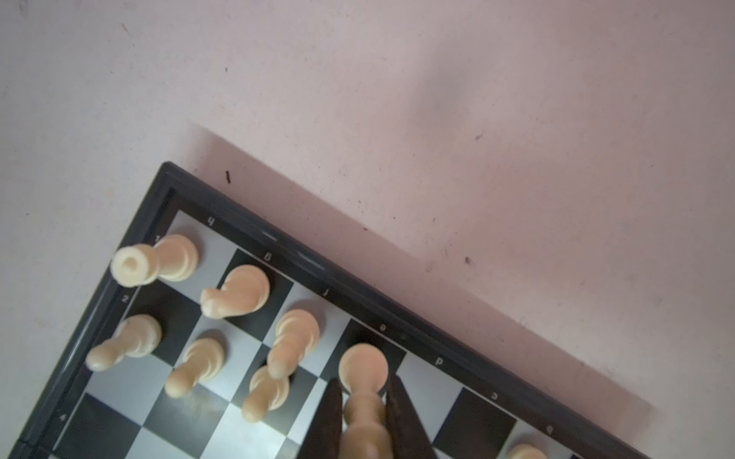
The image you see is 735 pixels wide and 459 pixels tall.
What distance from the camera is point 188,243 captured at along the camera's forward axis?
0.114 metres

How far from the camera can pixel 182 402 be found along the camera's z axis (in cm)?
12.1

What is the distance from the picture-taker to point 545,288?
5.66 inches

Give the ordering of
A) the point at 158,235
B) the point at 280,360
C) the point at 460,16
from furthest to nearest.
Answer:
the point at 460,16
the point at 158,235
the point at 280,360

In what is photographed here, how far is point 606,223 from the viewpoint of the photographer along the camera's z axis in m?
0.144

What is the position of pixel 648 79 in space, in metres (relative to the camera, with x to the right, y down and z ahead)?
(0.135, -0.067, 0.142)

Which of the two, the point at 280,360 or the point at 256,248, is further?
the point at 256,248

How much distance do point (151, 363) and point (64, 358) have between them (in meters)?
0.035

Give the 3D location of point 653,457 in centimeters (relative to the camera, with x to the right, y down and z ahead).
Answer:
(14.2, 10.6, 14.8)

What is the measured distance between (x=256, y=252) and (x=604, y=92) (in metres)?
0.177

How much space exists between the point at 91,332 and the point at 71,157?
0.081 meters

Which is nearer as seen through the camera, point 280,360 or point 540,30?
point 280,360

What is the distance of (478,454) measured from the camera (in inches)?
4.91

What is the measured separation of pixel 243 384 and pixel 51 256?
0.115 meters

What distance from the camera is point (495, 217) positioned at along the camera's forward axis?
0.142 meters

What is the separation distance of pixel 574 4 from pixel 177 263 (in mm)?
208

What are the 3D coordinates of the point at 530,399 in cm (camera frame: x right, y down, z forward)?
(6.9, 6.7, 12.4)

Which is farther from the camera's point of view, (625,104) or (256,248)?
(625,104)

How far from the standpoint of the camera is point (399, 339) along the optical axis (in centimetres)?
12.2

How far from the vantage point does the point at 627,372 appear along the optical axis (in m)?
0.146

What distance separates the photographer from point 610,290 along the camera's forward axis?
0.145m

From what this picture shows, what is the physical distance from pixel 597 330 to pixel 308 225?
0.150 m

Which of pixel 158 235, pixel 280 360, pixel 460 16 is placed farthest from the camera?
pixel 460 16
